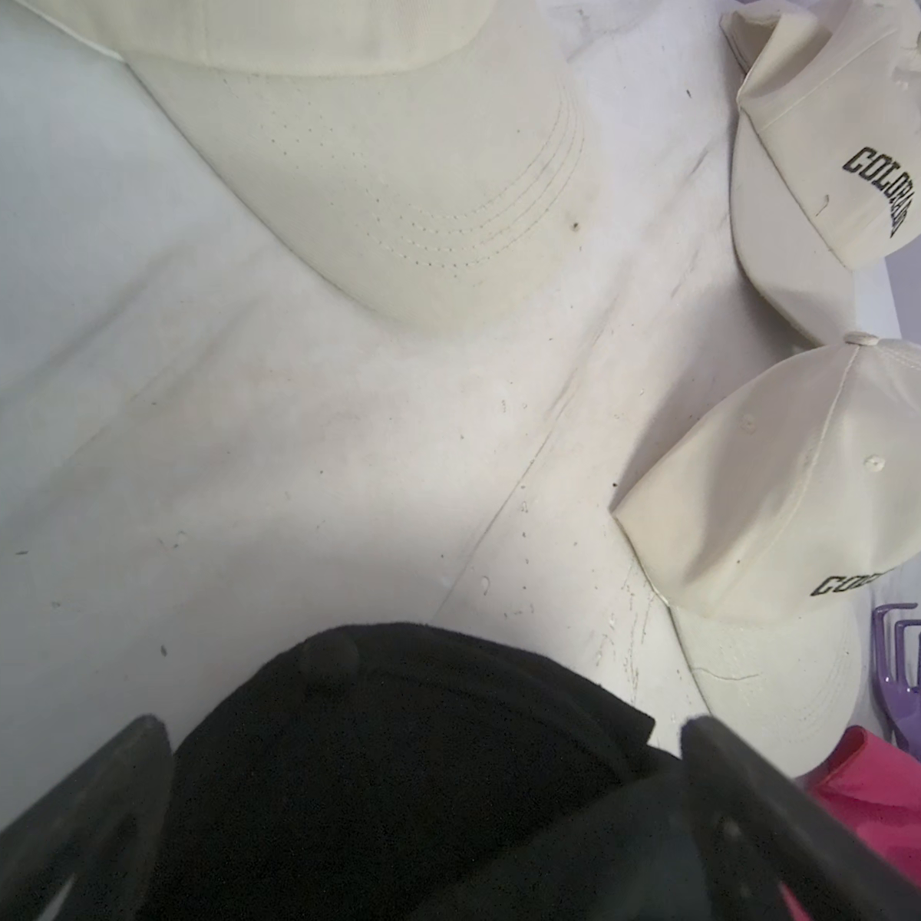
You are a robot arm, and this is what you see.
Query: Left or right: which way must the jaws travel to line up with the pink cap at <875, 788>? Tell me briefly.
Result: Relative to the gripper, the pink cap at <875, 788> is on the right.
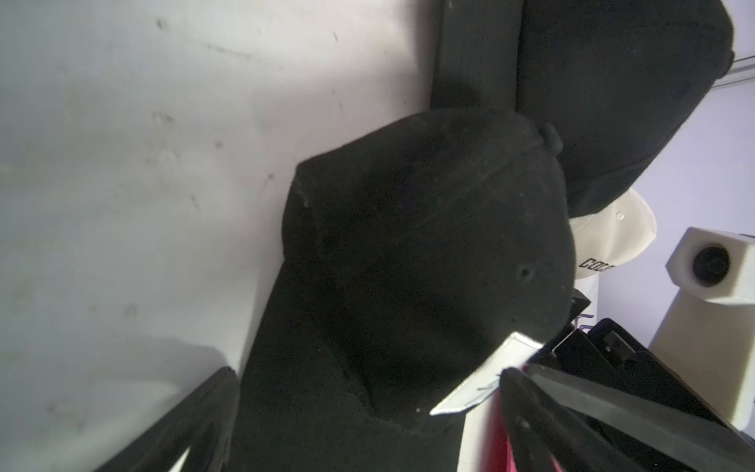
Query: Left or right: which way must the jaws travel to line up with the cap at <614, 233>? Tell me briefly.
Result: Relative to the gripper, the cap at <614, 233> is on the right.
